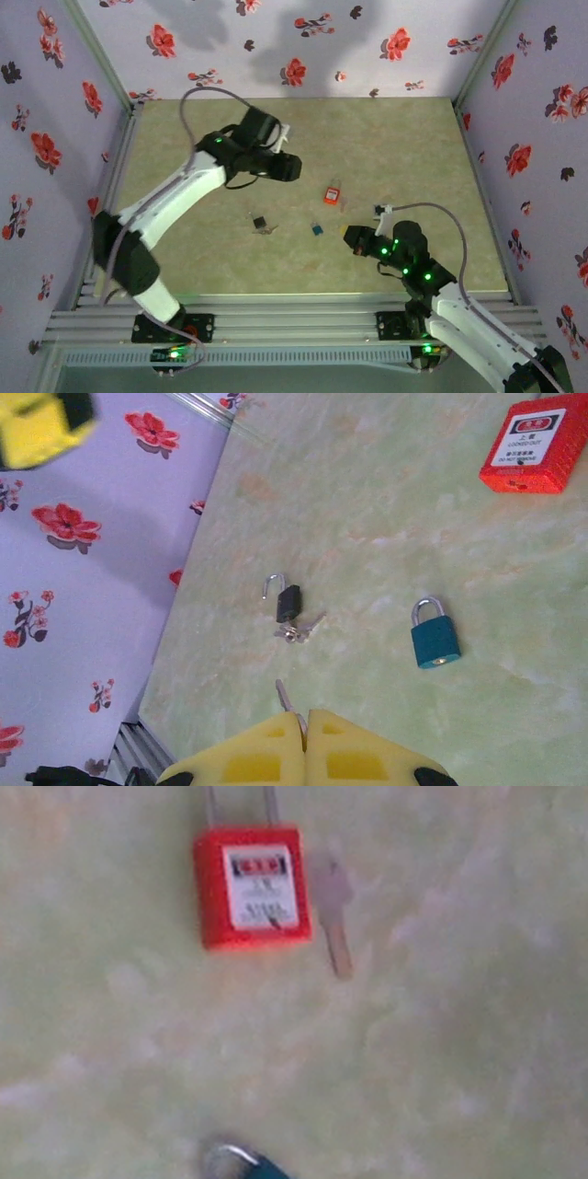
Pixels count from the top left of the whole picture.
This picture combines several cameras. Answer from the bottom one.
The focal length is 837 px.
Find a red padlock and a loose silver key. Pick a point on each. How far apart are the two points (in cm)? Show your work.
Red padlock: at (251, 882), depth ~ 31.6 cm
Loose silver key: at (334, 910), depth ~ 35.0 cm
Difference in the image plane ~ 3.8 cm
Depth difference = 35.0 - 31.6 = 3.4 cm
Total distance = sqrt(difference in the image plane**2 + depth difference**2) = sqrt(3.8**2 + 3.4**2) = 5.1 cm
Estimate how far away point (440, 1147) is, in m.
0.353
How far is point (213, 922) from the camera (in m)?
0.317
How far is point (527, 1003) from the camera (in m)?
0.377
